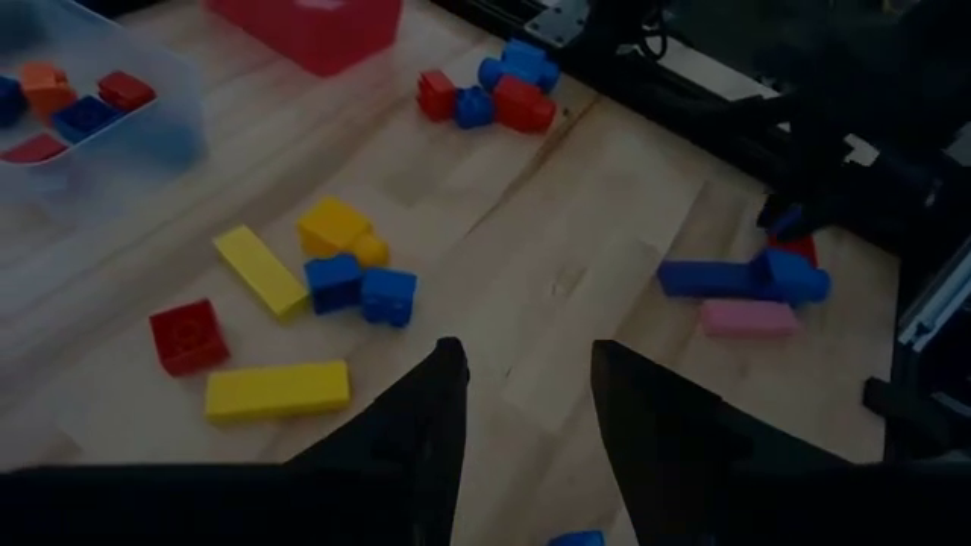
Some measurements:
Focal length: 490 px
Q: Gust hitting the smaller blue block located at <88, 114> on its outward-facing side: would it move left or right in the photo?
1) left
2) right
A: 2)
Q: If you crop this photo a little at a time from the top edge, which of the yellow block located at <258, 393> or the small blue block located at <336, 273> gets cut off first?
1) the yellow block
2) the small blue block
A: 2)
Q: After a quarter turn clockwise, is the small blue block located at <336, 273> above or below the smaller blue block located at <88, 114>?
1) above
2) below
A: 2)
Q: A gripper sweeps horizontally across the image from the left edge to the right edge. Which does it pass first, the small blue block located at <336, 273> or the red cube located at <190, 343>?
1) the small blue block
2) the red cube
A: 2)
Q: Which way, left or right, would I slide the gripper in a photo edit to move it away from the yellow block located at <258, 393>?
1) left
2) right
A: 2)
